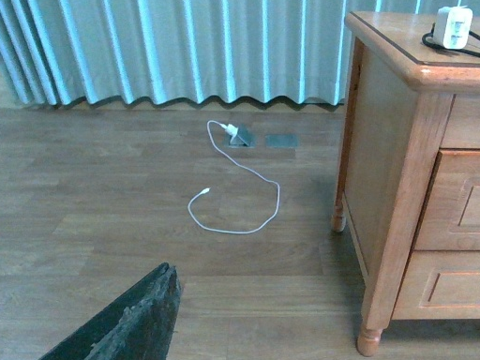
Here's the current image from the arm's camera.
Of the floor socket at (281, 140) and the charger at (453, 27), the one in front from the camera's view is the charger.
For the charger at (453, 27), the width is 3.5 cm.
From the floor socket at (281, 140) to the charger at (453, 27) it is 111.3 cm.
